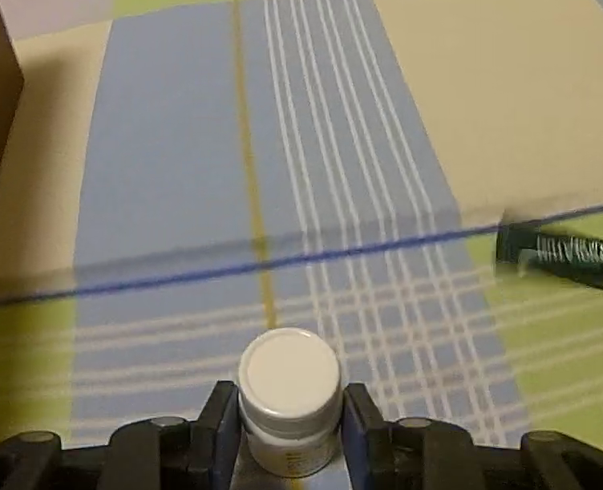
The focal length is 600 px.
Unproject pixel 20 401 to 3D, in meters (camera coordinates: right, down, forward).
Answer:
(-0.094, 0.052, 0.180)

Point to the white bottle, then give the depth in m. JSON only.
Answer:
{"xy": [289, 403], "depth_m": 0.120}

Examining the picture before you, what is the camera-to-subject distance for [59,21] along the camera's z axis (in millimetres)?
309

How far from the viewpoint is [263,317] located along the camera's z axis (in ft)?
0.65

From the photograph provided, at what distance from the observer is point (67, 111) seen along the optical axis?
0.26 meters

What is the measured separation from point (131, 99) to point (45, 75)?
0.06 metres

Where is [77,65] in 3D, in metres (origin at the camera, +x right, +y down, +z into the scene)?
(-0.114, -0.092, 0.282)

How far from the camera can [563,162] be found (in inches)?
9.37

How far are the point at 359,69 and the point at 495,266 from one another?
119mm

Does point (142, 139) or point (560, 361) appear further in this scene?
point (142, 139)

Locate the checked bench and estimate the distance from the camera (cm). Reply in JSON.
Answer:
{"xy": [458, 75], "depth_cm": 27.0}

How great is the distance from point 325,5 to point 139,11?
103 mm

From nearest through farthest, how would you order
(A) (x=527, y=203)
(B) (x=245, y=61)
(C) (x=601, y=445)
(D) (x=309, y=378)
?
(D) (x=309, y=378) < (C) (x=601, y=445) < (A) (x=527, y=203) < (B) (x=245, y=61)

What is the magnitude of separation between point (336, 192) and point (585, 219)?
10.1cm

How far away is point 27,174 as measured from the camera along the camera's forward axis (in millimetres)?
239

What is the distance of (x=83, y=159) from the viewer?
9.56 inches

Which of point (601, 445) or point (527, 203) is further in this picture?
point (527, 203)

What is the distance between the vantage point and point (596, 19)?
304 mm

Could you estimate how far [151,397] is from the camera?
0.18 m
